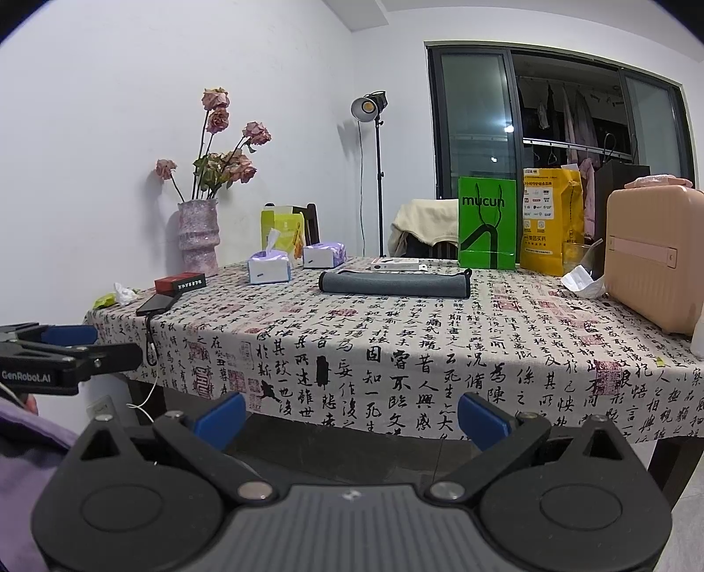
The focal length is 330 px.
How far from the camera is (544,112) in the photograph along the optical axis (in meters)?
2.549

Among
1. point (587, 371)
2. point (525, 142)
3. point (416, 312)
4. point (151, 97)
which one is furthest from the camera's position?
point (525, 142)

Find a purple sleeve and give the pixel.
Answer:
(22, 436)

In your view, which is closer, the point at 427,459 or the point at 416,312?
the point at 416,312

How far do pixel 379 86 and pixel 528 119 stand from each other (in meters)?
1.804

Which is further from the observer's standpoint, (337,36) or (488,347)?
(337,36)

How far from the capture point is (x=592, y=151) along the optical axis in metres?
2.311

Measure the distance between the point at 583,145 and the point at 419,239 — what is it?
245.4 cm

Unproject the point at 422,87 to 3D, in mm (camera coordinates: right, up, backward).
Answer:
(493, 1679, -1939)

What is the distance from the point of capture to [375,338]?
0.400 metres

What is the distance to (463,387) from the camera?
35.0cm

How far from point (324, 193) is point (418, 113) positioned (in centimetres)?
100.4

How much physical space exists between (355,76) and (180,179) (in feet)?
6.277

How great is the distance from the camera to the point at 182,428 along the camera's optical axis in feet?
0.245

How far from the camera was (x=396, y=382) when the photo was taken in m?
0.375

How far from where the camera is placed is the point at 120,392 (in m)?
0.721

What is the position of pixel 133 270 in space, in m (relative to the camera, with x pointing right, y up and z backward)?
(-0.622, 0.127, -0.758)

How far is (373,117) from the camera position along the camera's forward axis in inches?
72.30
